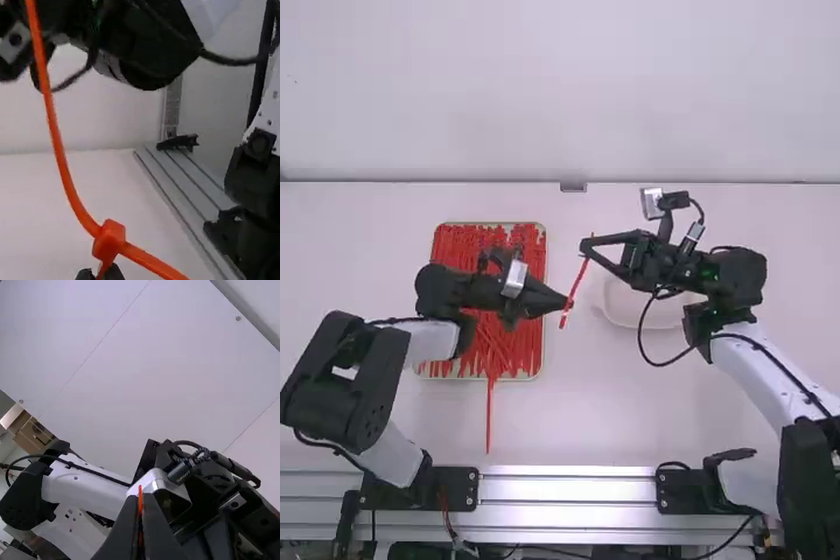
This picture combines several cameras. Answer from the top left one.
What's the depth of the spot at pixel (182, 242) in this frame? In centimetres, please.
I'd estimate 55.3 centimetres.
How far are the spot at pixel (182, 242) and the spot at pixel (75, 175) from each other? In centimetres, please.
About 31.8 centimetres.
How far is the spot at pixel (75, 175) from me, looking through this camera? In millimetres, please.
The depth is 770 millimetres.
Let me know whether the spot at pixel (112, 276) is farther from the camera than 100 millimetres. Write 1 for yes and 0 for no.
0
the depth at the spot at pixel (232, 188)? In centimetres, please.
That's 41.5 centimetres.
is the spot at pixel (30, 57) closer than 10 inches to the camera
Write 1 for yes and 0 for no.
1
